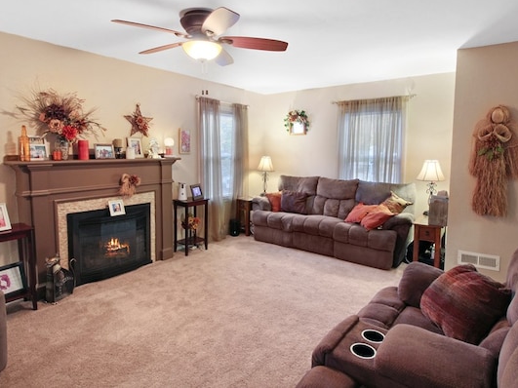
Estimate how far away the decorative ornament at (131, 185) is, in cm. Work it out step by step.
Edge pixels: (127, 173), (127, 197)
Actual size ≈ 28.6 cm
Apparent size = 197 - 173 = 24 px
Focal length ≈ 320 px
Distance from the camera = focal length × actual size / apparent size = 320 × 28.6 / 24 = 381.3 cm
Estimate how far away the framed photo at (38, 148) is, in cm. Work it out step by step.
Edge pixels: (38, 136), (38, 160)
Actual size ≈ 24.0 cm
Apparent size = 160 - 136 = 24 px
Distance from the camera = focal length × actual size / apparent size = 320 × 24.0 / 24 = 320.0 cm
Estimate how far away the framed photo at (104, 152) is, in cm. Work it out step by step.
Edge pixels: (94, 151), (114, 151)
Actual size ≈ 23.5 cm
Apparent size = 114 - 94 = 20 px
Distance from the camera = focal length × actual size / apparent size = 320 × 23.5 / 20 = 376.0 cm
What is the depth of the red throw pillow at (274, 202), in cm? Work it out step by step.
Edge pixels: (274, 191), (274, 211)
Actual size ≈ 33.8 cm
Apparent size = 211 - 191 = 20 px
Distance from the camera = focal length × actual size / apparent size = 320 × 33.8 / 20 = 540.8 cm
